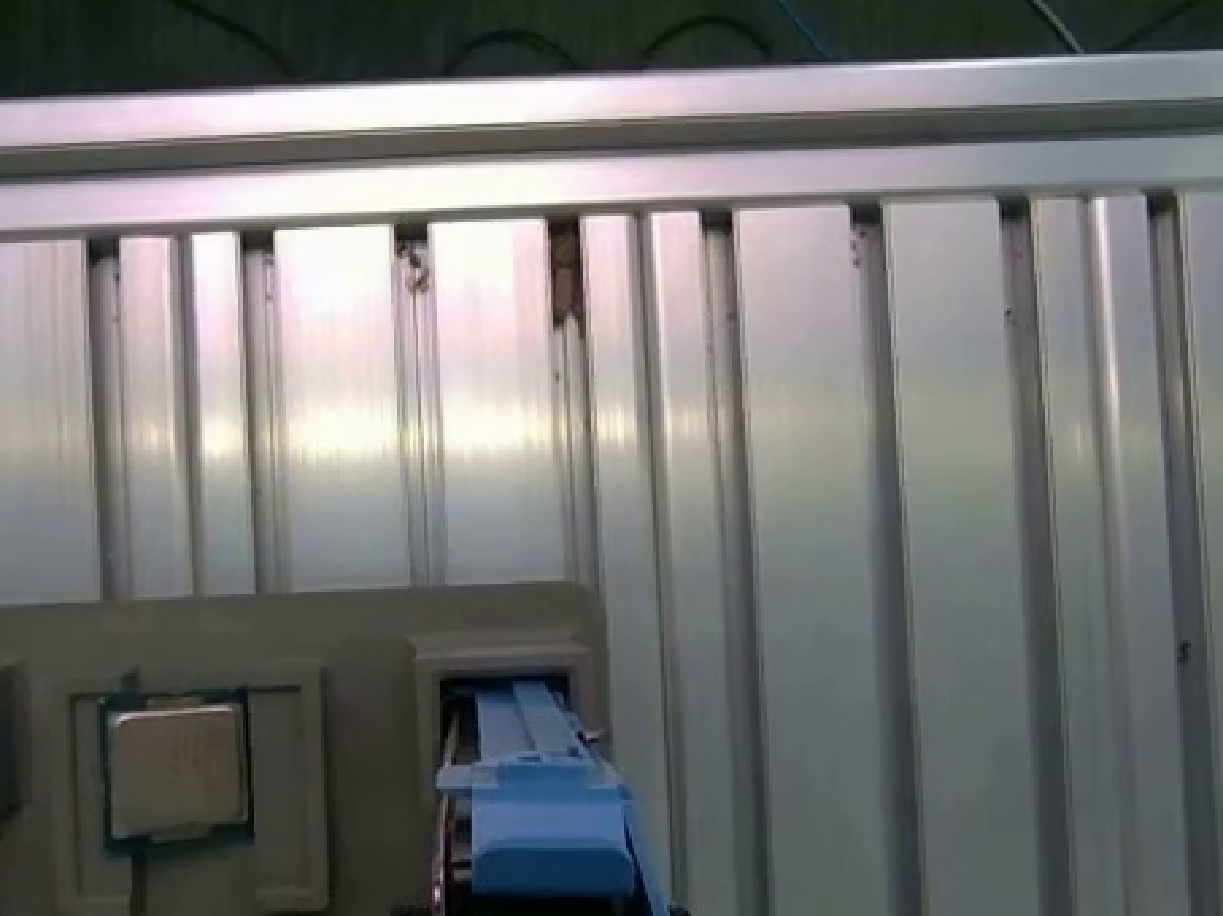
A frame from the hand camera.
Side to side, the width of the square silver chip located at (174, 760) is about 3.1 centimetres.
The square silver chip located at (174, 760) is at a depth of 25.6 centimetres.
